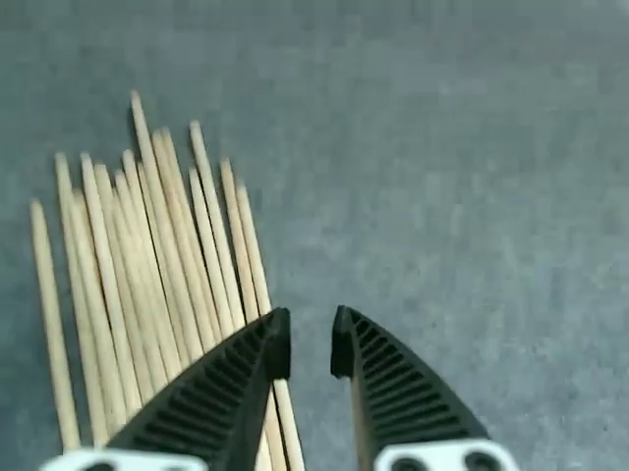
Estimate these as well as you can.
Straight-line distance, the surface at (602,289) to the surface at (467,42)?

about 8.6 inches

Check whether the distance from the camera to the surface at (242,347) exceeds 6 inches. True or false?

false

Camera-to-surface at (602,289) range?

about 10.6 inches

Give the depth of the surface at (224,148) relative to the camera.

about 10.5 inches

Depth reading at the surface at (221,262)?

about 8.9 inches

I'd like the distance from the camera to the surface at (467,42).

about 14.2 inches

Depth to the surface at (565,263), please.

about 10.7 inches

How much distance separates the camera from the surface at (461,93)?

about 12.9 inches

